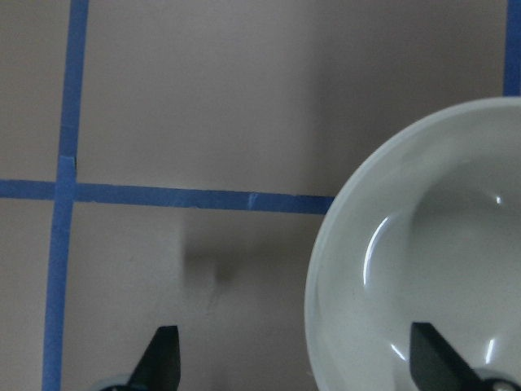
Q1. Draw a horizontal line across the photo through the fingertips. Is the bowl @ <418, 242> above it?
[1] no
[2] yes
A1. 2

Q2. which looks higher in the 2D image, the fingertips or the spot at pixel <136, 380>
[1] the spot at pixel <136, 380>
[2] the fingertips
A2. 2

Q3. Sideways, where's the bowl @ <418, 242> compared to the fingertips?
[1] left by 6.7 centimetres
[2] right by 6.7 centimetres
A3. 2

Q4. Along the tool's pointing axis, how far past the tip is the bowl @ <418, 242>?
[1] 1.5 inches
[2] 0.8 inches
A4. 1

